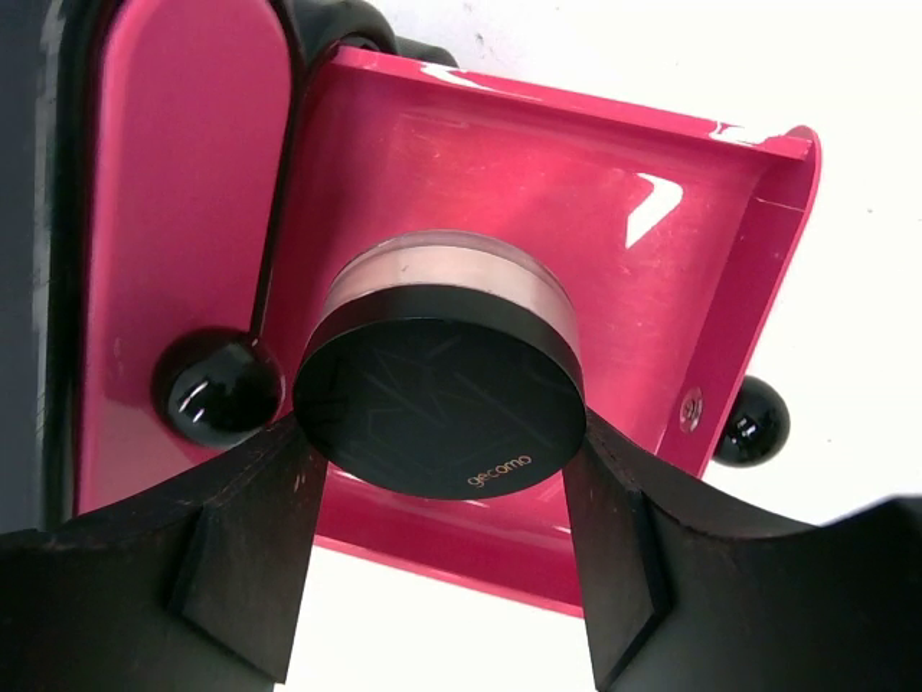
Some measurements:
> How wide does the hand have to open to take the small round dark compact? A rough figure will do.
6 cm.
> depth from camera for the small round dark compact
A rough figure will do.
11 cm.
